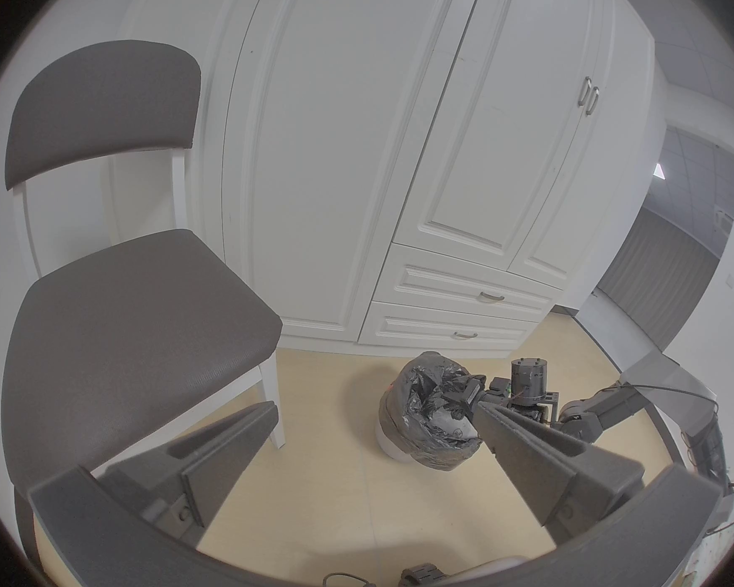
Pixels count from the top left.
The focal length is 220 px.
Of pixel [445, 207] and pixel [182, 250], the one with the larger depth is pixel [445, 207].
In the comparison between pixel [287, 342] and pixel [425, 250], the closer to the camera is pixel [425, 250].
Seen from the camera, of pixel [299, 468] and pixel [236, 351] the further one is pixel [299, 468].
Taking depth into account, pixel [287, 342] and pixel [445, 207] are 24.2 inches apart.
The segment joining pixel [425, 250] and pixel [299, 468] has a length of 25.1 inches.
The estimated depth of pixel [413, 179] from the camera is 16.9 inches.
